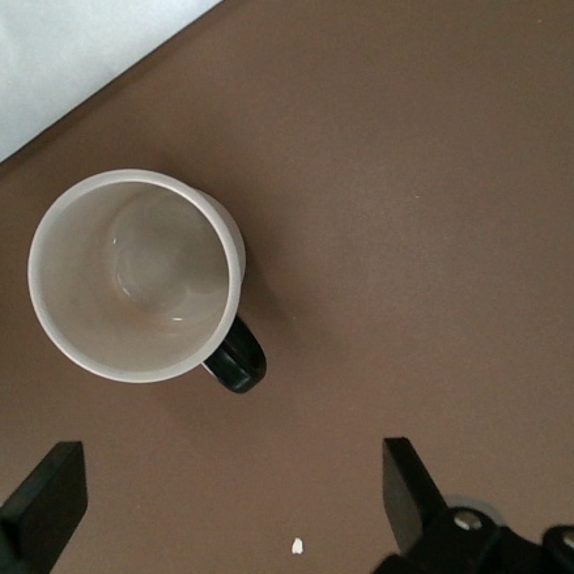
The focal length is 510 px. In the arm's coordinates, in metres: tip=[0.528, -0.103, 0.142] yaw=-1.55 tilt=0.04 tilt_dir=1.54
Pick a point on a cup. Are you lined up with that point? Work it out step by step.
Cup: at (136, 266)
Going straight down, the gripper lands at: (252, 364)
Offset right in the image ~ -0.073 m
Offset up in the image ~ 0.043 m
Image right, in the arm's axes = (cos(yaw), sin(yaw)) = (cos(-1.55), sin(-1.55)) = (0.021, -1.000)
Image up, in the arm's axes = (-sin(yaw), cos(yaw)) = (1.000, 0.021)
Move = offset right * image right + offset up * image up = -0.073 * (0.021, -1.000) + 0.043 * (1.000, 0.021) = (0.041, 0.074) m
Goal = tip + move = (0.528, -0.103) + (0.041, 0.074) = (0.569, -0.029) m
Distance to move = sqrt(0.041**2 + 0.074**2) = 0.085 m
Lined up (within 0.02 m)? 0.085 >= 0.02, so no
